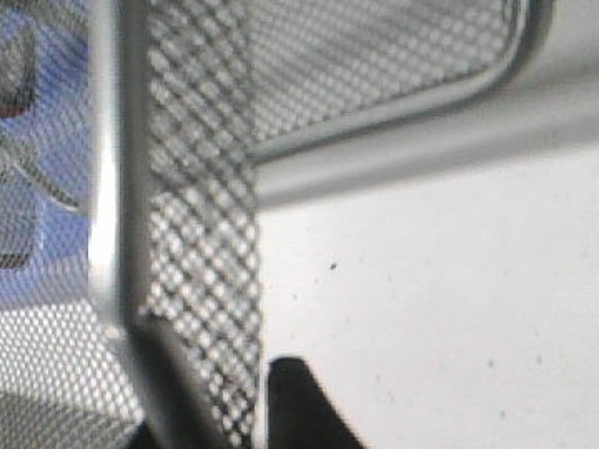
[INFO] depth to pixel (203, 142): 96mm
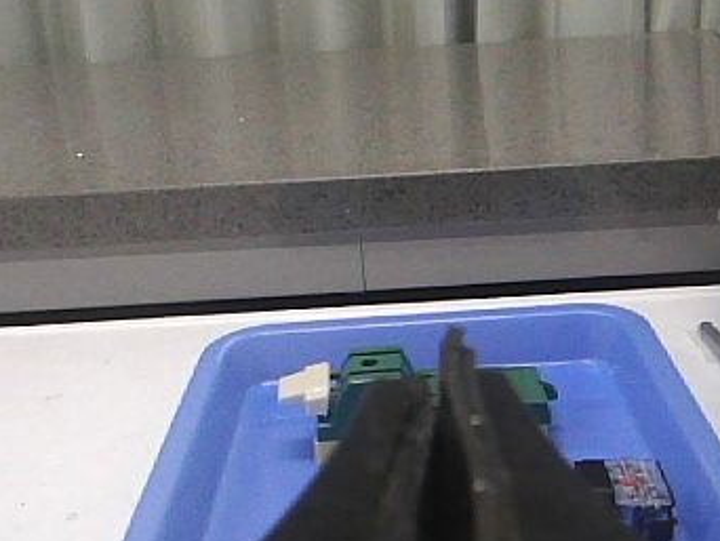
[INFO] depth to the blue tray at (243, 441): 572mm
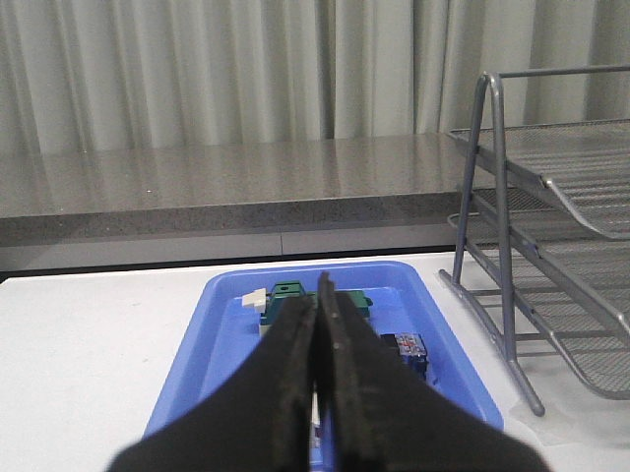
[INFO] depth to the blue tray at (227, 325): 558mm
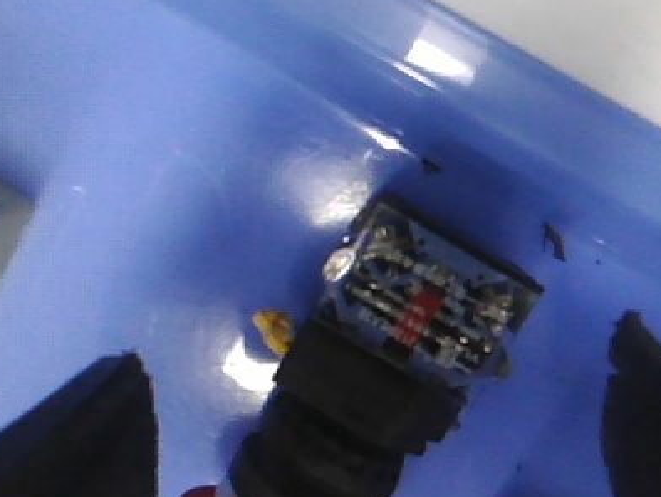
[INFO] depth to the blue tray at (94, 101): 175mm
